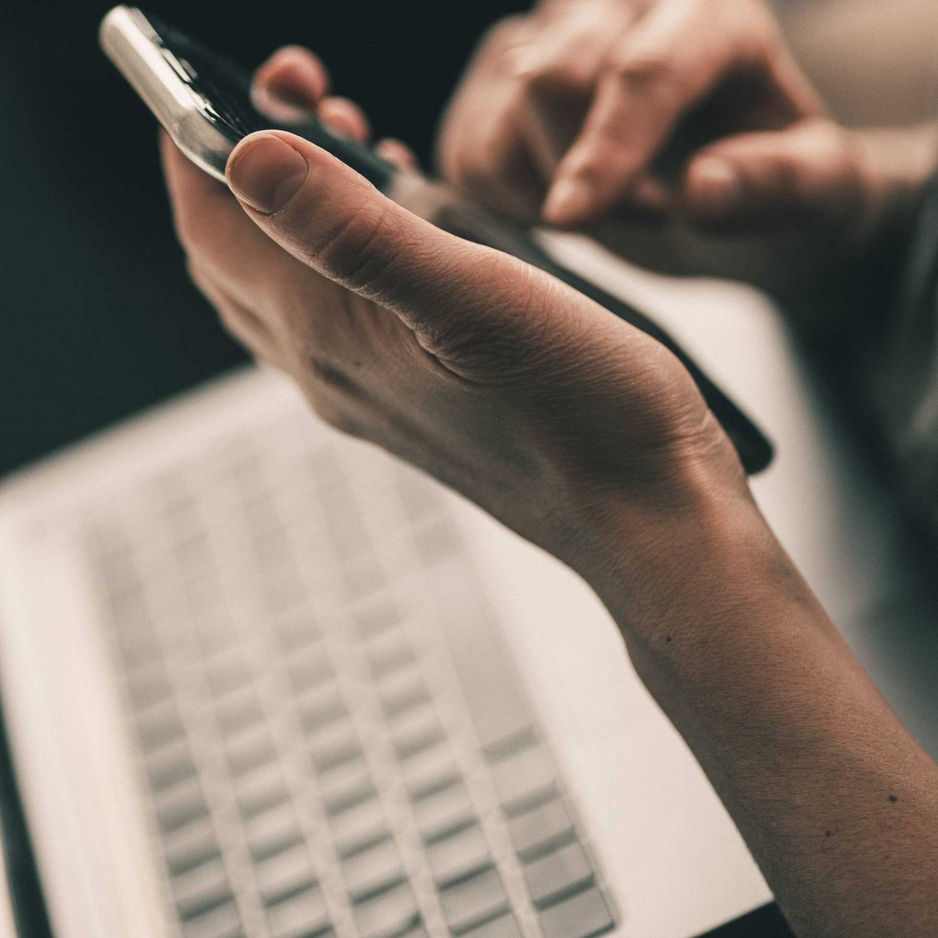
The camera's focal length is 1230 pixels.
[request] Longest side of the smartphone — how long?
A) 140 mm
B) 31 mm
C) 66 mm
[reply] A)
